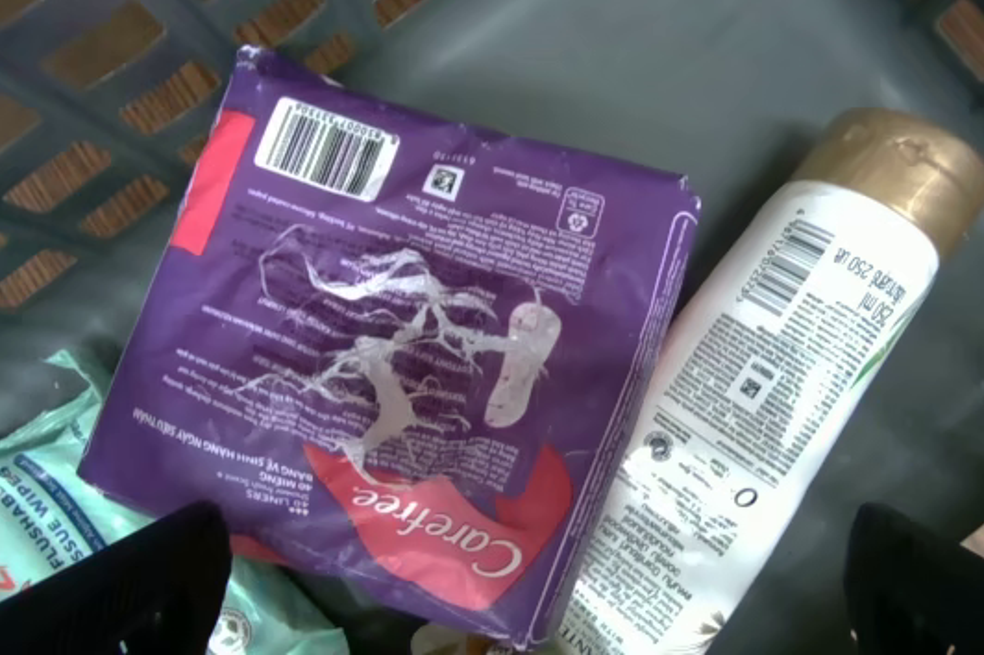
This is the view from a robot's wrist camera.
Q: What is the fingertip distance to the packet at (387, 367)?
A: 5.8 centimetres
